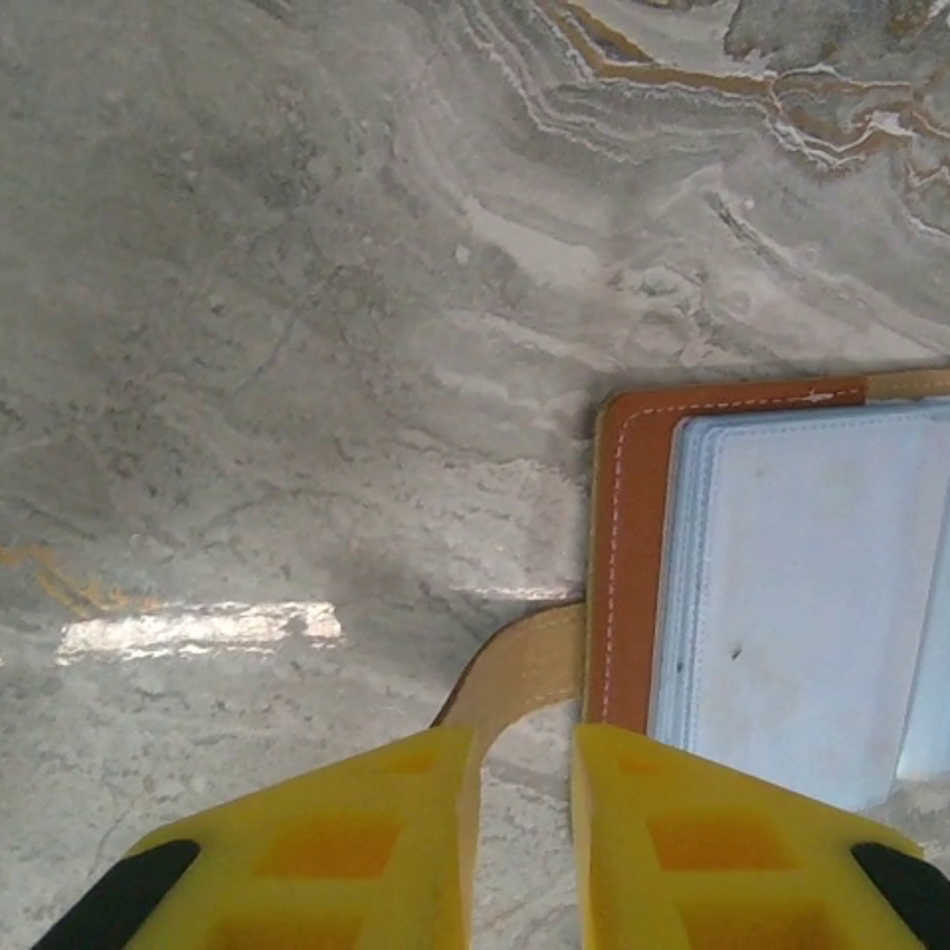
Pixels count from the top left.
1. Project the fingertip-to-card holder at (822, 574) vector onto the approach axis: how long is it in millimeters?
62
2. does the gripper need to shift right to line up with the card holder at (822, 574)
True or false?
true
